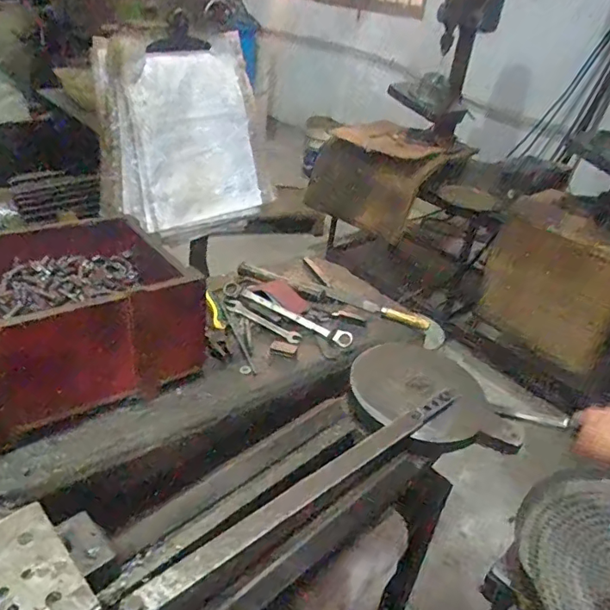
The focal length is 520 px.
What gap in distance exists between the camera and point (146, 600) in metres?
0.438

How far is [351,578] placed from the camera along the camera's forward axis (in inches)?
26.20

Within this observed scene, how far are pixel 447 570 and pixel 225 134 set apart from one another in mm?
1364

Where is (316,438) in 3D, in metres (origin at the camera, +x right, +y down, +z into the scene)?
(0.015, 0.173, 0.670)

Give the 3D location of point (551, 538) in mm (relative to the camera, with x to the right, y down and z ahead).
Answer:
(362, 341, 759)

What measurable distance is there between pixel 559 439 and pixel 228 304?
56.0 centimetres

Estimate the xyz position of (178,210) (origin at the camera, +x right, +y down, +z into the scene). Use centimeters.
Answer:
(-22.3, -16.6, 91.4)

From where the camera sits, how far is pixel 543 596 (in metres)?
0.669

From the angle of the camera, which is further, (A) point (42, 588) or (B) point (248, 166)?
(B) point (248, 166)

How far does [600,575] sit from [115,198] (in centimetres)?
91.6

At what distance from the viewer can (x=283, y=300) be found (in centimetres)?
91.3

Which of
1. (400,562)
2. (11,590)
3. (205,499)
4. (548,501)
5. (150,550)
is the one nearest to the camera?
(11,590)

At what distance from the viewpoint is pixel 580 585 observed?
2.268 feet

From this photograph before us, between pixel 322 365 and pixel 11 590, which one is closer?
pixel 11 590

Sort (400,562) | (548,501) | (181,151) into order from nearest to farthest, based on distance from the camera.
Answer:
1. (400,562)
2. (548,501)
3. (181,151)

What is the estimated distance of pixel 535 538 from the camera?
753 mm

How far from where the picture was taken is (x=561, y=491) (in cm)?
83.4

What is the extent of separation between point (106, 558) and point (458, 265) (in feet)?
2.611

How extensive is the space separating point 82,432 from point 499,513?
1.359 meters

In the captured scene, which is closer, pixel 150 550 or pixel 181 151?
pixel 150 550

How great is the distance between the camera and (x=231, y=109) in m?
0.973

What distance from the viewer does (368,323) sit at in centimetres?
91.2

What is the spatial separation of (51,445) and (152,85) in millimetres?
600
